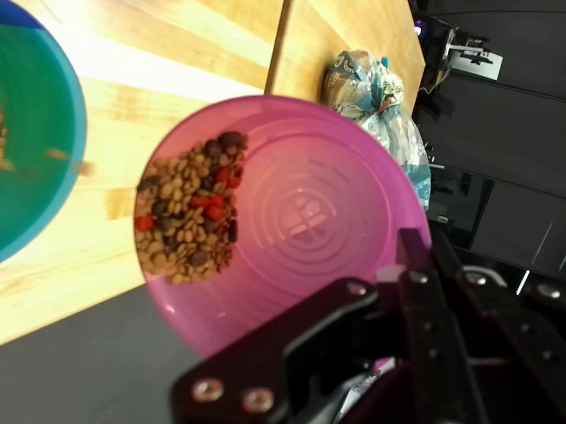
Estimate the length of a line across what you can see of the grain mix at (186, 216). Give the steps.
Real span ≈ 5.7 cm
Edge pixels: (178, 284), (195, 144)
Apparent span = sqrt((195 - 178)^2 + (284 - 144)^2) = 141 px
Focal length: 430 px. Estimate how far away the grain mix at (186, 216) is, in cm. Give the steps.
Depth = focal length * real span / apparent span = 430 * 5.7 / 141 = 17.4 cm
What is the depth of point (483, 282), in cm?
12.5
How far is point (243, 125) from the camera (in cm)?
17.6
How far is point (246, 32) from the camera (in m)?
0.43
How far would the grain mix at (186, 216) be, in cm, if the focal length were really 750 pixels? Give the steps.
Depth = focal length * real span / apparent span = 750 * 5.7 / 141 = 30.3 cm
